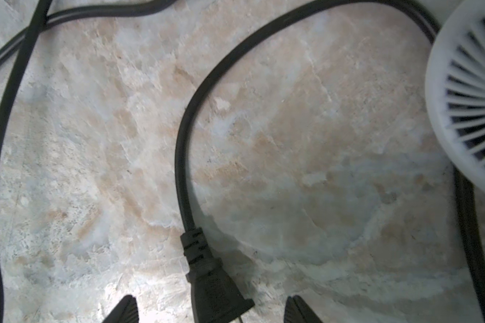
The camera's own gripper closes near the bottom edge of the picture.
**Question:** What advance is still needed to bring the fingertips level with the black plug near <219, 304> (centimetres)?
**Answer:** 0.6 centimetres ahead.

